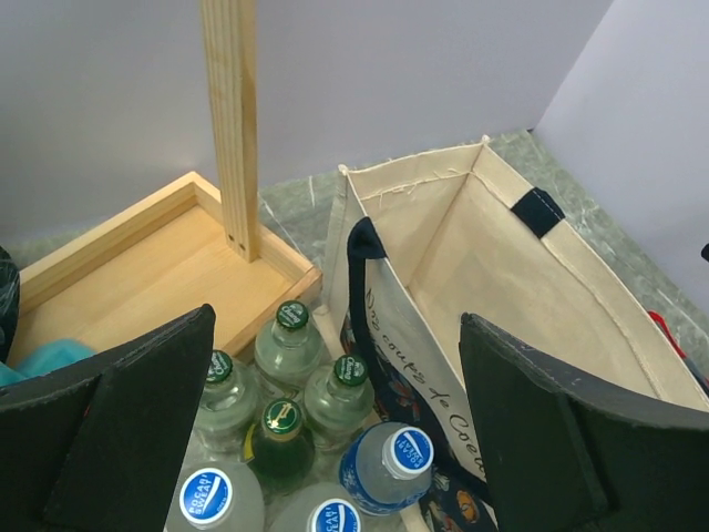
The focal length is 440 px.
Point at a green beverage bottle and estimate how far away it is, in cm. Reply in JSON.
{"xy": [289, 344], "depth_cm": 37.9}
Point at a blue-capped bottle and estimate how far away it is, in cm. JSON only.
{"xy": [217, 498], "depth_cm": 24.6}
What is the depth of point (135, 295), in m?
0.521
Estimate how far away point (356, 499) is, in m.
0.328
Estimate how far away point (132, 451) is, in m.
0.096
